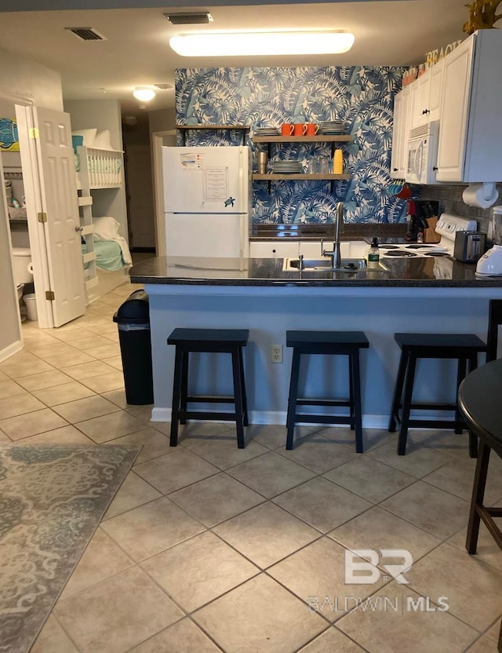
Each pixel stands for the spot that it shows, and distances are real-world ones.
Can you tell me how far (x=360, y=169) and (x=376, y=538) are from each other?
3.96 metres

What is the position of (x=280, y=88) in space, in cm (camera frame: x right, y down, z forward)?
(28, -225, 510)

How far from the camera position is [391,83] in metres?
5.05

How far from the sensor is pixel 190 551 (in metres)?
2.06

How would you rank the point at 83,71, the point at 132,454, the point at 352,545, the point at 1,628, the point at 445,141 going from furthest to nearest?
the point at 83,71, the point at 445,141, the point at 132,454, the point at 352,545, the point at 1,628

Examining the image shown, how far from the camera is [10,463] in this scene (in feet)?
8.96

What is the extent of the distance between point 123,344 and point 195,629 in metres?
1.94

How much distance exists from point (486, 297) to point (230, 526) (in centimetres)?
179

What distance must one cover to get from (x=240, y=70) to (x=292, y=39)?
51.5 inches

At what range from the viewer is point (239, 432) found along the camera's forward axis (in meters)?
2.85

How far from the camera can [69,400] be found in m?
3.53

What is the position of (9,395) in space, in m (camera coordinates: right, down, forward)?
(-1.62, 0.47, 3.62)

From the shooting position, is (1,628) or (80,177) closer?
(1,628)

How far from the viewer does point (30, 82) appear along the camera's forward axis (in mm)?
4656

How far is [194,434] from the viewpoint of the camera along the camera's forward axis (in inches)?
119

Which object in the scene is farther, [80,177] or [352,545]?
[80,177]

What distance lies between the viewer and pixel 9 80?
4.32 metres

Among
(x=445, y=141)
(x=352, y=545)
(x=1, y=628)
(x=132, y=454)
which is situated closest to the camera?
(x=1, y=628)

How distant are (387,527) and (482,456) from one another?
511 mm

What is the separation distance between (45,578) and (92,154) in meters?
5.49

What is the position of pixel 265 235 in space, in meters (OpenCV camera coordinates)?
(0.14, -0.87, 5.20)

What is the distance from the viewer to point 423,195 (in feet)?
17.0
